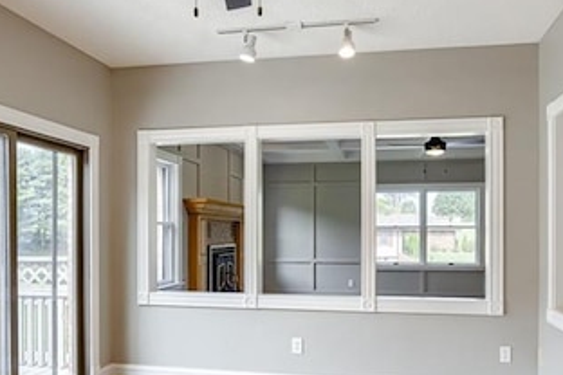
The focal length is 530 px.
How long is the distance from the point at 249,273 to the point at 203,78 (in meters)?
1.77

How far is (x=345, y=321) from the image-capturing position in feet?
14.2

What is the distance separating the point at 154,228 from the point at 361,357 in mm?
2200

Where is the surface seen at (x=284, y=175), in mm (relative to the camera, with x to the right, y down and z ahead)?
(51, -170, 9329)

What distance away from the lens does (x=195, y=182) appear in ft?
21.4

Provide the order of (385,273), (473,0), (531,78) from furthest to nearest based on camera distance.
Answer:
(385,273), (531,78), (473,0)

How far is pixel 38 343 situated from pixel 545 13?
436 centimetres

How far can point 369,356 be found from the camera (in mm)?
4237

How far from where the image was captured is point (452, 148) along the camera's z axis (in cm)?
807

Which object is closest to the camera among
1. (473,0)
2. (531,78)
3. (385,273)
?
(473,0)

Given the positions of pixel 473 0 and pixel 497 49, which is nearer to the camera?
pixel 473 0

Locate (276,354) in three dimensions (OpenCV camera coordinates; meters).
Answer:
(-0.04, 1.45, 4.40)

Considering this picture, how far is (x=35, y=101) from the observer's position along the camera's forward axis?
3916mm

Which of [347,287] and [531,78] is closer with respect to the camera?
[531,78]

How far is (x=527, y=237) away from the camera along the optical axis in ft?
13.5

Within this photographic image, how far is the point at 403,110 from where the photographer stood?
441 centimetres

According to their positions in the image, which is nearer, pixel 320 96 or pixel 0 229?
pixel 0 229

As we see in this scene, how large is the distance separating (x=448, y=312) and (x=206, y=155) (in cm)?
386

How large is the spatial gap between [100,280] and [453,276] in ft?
18.9

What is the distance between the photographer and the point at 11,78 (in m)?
3.69

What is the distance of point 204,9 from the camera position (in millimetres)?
3722

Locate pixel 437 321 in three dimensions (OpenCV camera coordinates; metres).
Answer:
(1.27, 1.10, 4.16)

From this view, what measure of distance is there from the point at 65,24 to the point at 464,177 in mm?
6612
